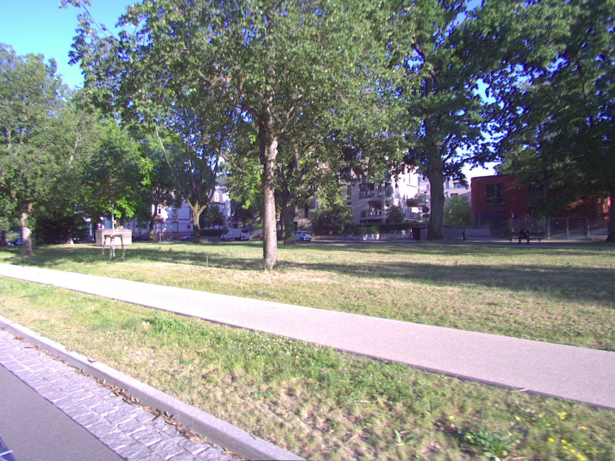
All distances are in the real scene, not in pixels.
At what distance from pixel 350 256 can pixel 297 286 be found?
8.85 metres

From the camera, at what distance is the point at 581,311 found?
558 centimetres

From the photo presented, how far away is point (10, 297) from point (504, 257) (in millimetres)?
15063

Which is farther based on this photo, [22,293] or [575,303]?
[22,293]

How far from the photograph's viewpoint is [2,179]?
20.2m

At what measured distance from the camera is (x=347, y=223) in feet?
179

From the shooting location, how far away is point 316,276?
9.56 metres

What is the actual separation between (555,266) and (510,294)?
239 inches

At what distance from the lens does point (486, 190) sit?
54.8 metres

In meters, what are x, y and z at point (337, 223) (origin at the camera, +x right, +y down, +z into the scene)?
(4.15, -1.02, 54.14)

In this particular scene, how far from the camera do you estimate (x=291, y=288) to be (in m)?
8.24

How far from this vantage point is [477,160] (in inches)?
1224

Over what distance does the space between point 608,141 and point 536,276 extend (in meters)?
20.3

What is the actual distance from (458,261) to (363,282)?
6641 mm

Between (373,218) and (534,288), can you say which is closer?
(534,288)

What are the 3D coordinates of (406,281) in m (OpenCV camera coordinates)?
(2.16, 1.09, 8.60)

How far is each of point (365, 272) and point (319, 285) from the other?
2777 mm

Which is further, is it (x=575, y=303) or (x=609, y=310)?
(x=575, y=303)

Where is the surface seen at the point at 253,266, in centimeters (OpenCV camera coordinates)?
(-184, 118, 1297)

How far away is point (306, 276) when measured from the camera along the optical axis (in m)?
9.49

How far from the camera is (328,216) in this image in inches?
2195

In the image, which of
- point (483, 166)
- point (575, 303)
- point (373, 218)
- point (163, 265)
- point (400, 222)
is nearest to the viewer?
point (575, 303)

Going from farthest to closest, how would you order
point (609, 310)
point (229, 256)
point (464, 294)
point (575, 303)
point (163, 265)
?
1. point (229, 256)
2. point (163, 265)
3. point (464, 294)
4. point (575, 303)
5. point (609, 310)
